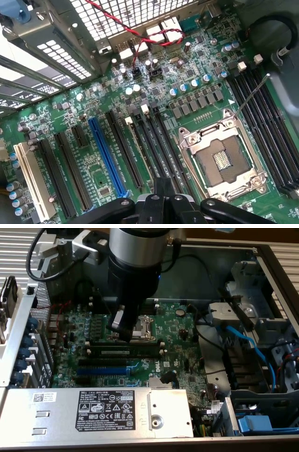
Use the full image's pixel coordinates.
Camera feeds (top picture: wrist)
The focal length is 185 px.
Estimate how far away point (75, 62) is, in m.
0.160
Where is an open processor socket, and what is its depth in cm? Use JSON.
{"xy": [224, 158], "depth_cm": 20.6}
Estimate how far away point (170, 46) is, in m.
0.215
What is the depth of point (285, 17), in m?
0.166
